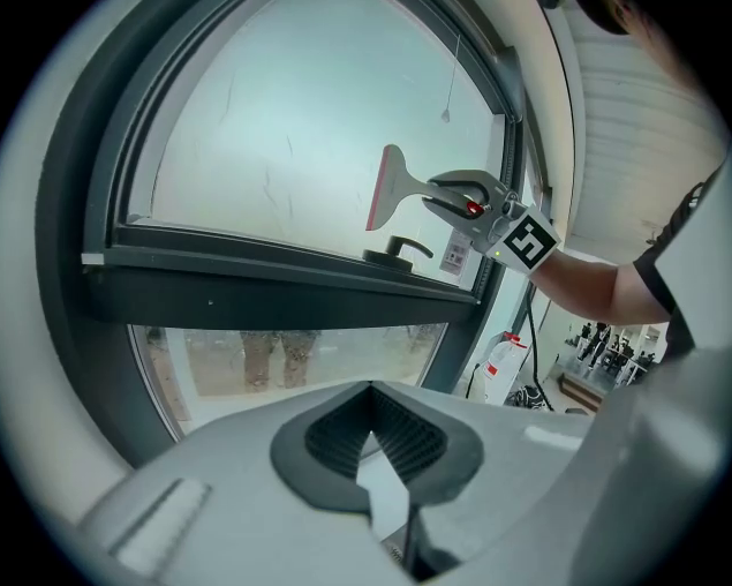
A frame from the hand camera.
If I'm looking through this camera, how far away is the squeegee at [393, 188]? Approximately 23 centimetres
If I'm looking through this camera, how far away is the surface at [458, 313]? Approximately 50 centimetres
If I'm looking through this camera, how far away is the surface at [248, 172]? Approximately 18 centimetres
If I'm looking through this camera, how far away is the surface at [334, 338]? Approximately 38 centimetres
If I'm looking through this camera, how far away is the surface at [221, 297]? Approximately 16 centimetres
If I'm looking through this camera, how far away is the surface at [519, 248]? Approximately 18 centimetres
